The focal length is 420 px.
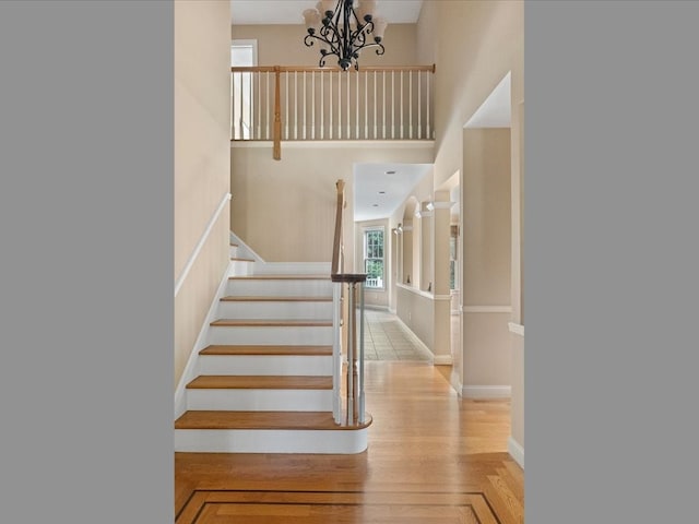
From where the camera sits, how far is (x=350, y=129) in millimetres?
5820

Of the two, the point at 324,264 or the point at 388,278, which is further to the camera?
the point at 388,278

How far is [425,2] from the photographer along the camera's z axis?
240 inches

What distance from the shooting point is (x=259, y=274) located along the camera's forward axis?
5.25 metres

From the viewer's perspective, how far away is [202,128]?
346cm

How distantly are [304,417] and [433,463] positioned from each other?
0.87 meters

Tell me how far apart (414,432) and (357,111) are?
412 cm

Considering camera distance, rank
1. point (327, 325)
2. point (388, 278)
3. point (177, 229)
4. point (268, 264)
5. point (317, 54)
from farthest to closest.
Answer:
point (388, 278), point (317, 54), point (268, 264), point (327, 325), point (177, 229)

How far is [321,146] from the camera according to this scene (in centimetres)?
563

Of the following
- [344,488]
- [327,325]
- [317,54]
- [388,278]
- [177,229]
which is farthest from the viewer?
[388,278]

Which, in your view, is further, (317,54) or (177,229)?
(317,54)

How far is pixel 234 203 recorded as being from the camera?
18.6 ft

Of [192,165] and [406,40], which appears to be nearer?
[192,165]

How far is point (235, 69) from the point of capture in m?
5.47

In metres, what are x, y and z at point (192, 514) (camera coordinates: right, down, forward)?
(-0.76, 1.22, 2.04)

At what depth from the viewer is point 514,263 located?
2783mm

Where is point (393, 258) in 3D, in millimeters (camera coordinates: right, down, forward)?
(1165, -101, 11141)

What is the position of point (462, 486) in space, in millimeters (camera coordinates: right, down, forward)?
(622, 1235, 2328)

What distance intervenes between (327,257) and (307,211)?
676mm

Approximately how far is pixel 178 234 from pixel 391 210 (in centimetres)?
768

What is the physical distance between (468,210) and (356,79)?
10.2 ft

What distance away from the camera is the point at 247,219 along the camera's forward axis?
567 cm

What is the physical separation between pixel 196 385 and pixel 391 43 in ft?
20.3
